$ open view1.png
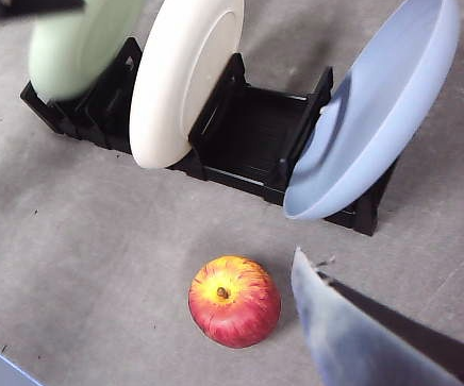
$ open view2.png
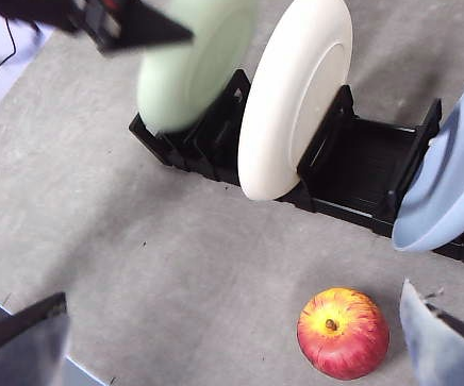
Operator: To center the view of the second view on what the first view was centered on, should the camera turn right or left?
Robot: right
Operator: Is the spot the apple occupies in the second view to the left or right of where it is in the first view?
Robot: right
